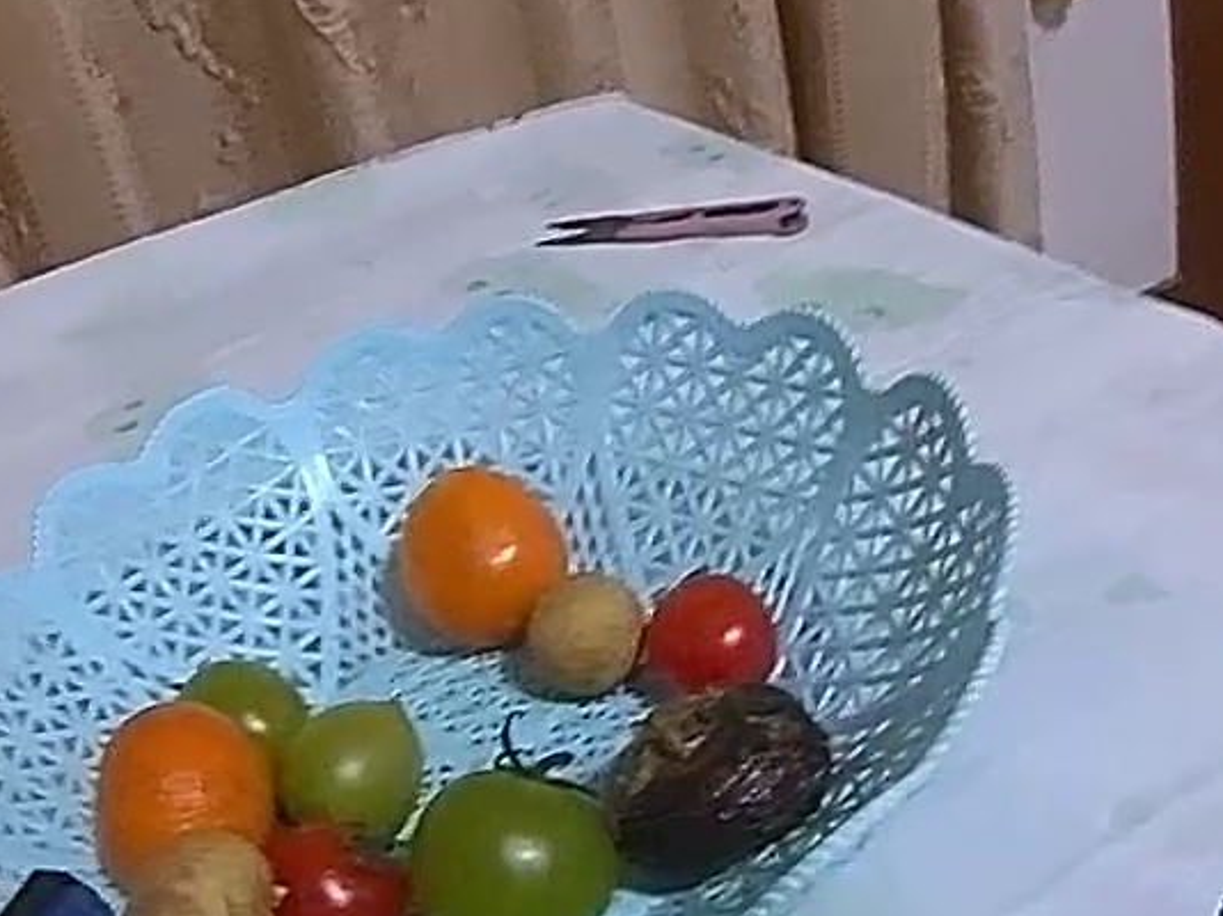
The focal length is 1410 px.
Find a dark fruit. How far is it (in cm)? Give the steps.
Position in the image: (727, 770)
Edges: (611, 824), (818, 726)
Apparent size = sqrt((818 - 611)^2 + (824 - 726)^2) = 229 px
Physical size ≈ 3.9 cm
Distance from the camera = focal length * physical size / apparent size = 1410 * 3.9 / 229 = 24.0 cm
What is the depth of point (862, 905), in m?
0.237
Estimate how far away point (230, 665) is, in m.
0.275
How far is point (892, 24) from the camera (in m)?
1.112
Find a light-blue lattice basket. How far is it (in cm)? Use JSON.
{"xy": [688, 438], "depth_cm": 32.3}
